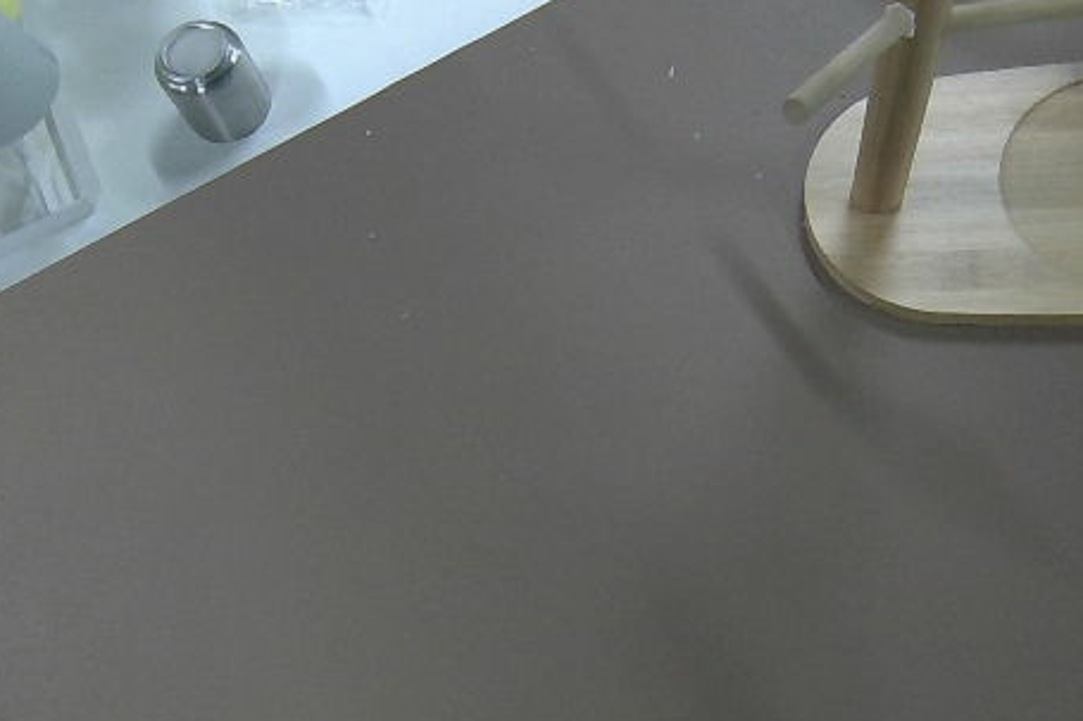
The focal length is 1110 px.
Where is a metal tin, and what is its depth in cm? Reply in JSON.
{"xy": [205, 70], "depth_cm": 67.0}
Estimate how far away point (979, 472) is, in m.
0.485
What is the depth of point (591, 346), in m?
0.526
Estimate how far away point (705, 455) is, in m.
0.502
